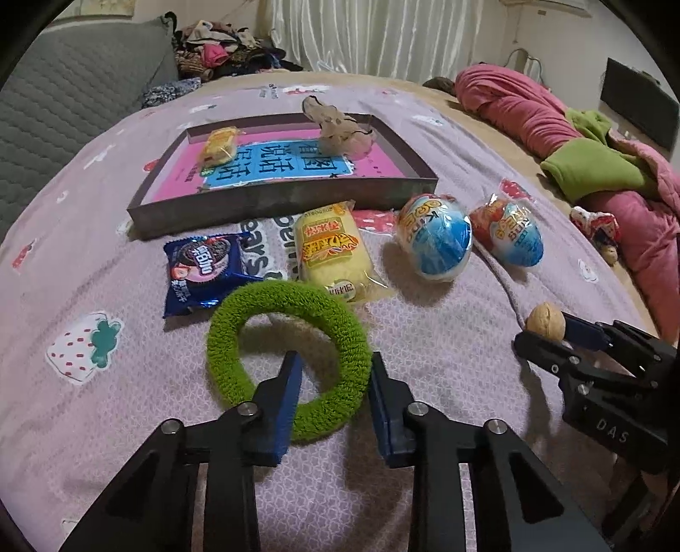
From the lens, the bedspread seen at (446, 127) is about 457 millimeters away.
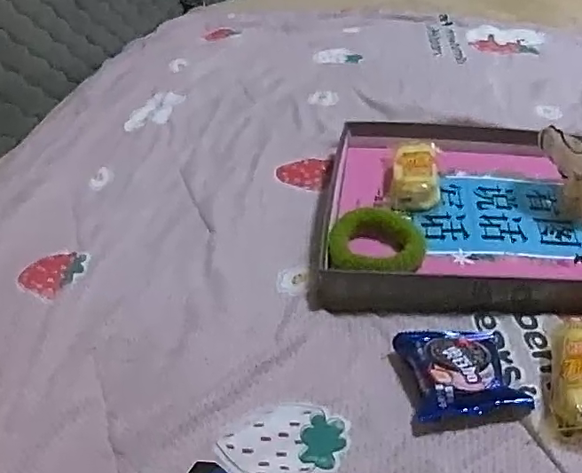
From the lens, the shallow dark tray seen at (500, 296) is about 371 millimeters away.
